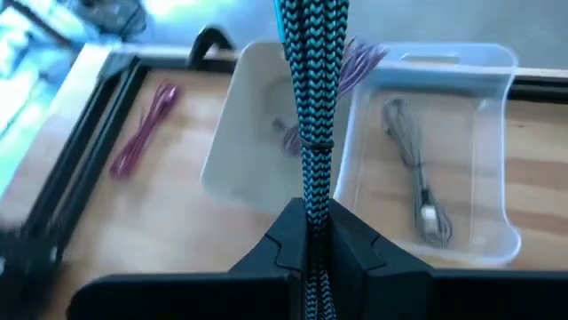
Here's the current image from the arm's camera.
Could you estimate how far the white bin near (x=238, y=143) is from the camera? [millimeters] The distance between the lens and the white bin near (x=238, y=143) is 343 mm.
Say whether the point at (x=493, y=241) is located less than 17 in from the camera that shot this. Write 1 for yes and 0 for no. 1
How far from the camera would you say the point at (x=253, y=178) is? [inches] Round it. The point at (x=253, y=178) appears at a camera distance of 14 in.
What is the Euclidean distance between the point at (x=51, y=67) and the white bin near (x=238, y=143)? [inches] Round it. The vector from the point at (x=51, y=67) to the white bin near (x=238, y=143) has a length of 95 in.
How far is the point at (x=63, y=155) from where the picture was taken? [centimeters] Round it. Along the camera's viewing axis, the point at (x=63, y=155) is 45 cm out.
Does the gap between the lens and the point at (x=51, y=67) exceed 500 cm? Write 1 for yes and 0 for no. 0
